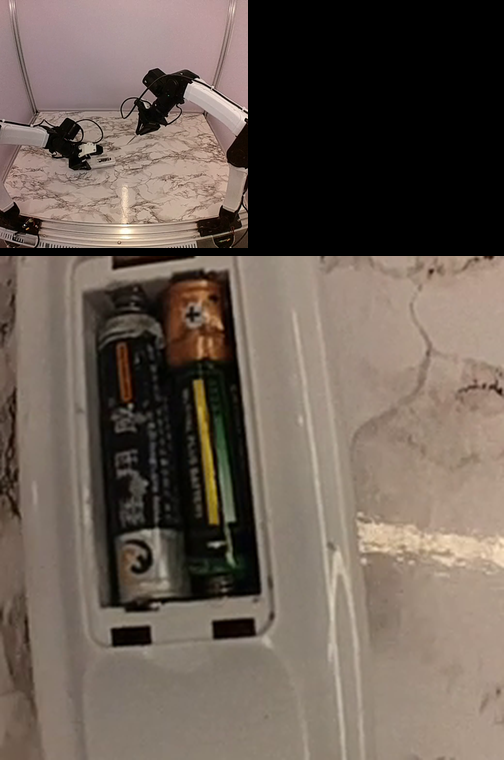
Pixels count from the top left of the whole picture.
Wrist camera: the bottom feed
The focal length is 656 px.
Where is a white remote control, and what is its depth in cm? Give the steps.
Pixel: (192, 601)
Edges: (26, 580), (355, 549)
Span in pixels = sqrt((355 - 26)^2 + (580 - 549)^2) = 330 px
Actual span ≈ 4.6 cm
Distance = focal length * actual span / span in pixels = 656 * 4.6 / 330 = 9.1 cm
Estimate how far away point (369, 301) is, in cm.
12.8
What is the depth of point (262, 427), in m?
0.088
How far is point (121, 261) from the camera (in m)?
0.092
